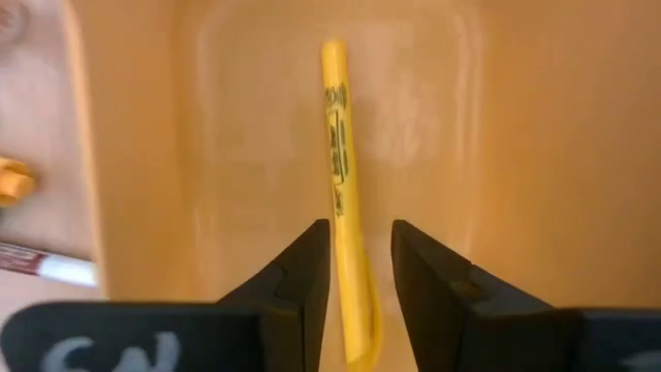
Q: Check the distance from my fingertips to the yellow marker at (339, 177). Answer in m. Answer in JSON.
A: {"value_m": 0.028}
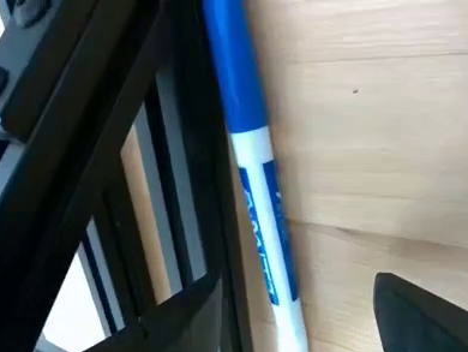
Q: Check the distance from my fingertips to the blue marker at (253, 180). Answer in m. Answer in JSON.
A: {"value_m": 0.032}
